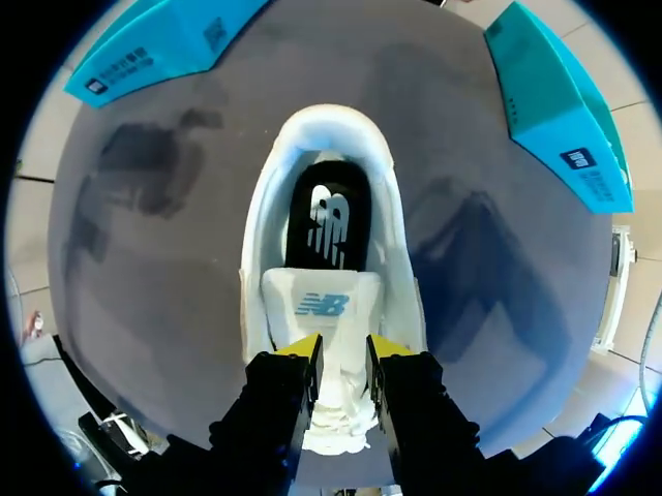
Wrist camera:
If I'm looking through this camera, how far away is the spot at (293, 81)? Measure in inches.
6.9in
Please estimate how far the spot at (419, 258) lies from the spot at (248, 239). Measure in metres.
0.156m
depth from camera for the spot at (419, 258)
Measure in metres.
0.203m
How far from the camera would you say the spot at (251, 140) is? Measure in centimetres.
17.8cm
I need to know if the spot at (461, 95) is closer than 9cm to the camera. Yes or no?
No
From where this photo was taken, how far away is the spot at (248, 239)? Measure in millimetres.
106mm
